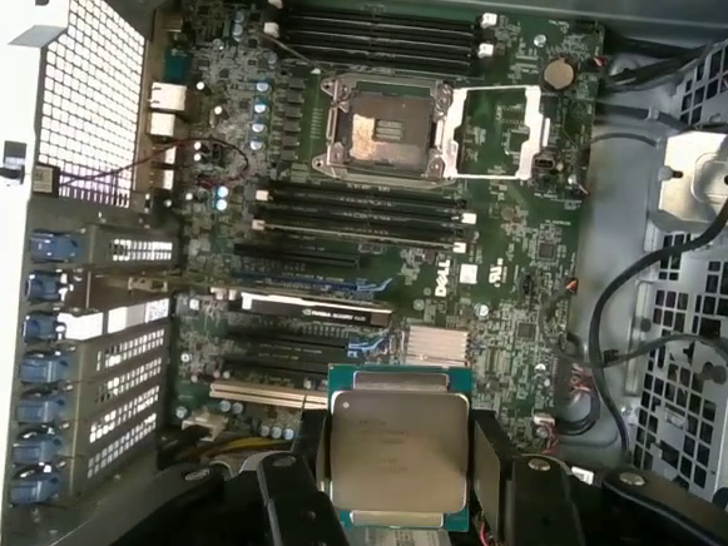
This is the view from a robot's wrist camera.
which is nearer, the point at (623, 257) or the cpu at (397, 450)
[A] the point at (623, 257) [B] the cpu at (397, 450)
[B]
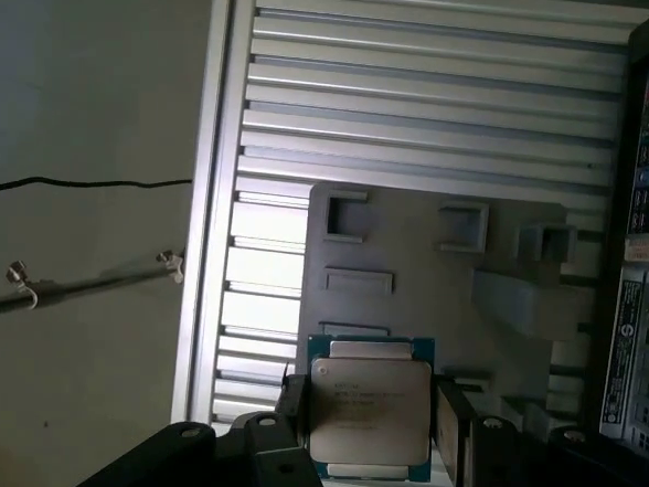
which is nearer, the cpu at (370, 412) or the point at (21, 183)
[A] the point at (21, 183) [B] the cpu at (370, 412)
[B]
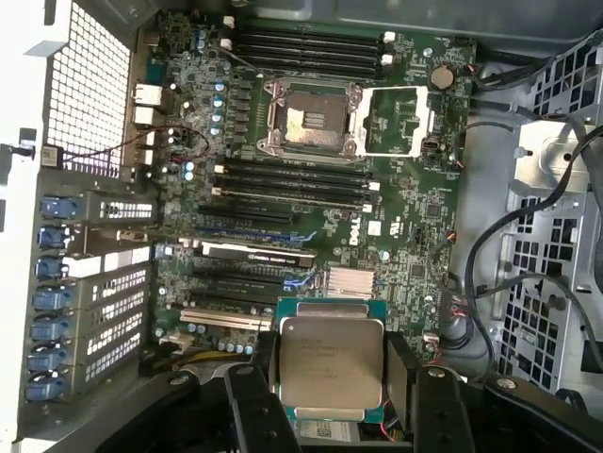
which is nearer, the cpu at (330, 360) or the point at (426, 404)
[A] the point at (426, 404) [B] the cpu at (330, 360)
[A]
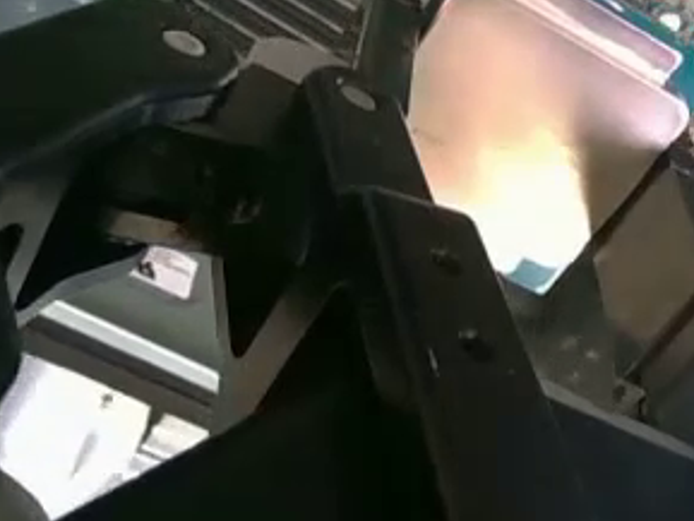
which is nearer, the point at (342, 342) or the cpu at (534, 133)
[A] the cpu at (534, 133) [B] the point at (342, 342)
[B]
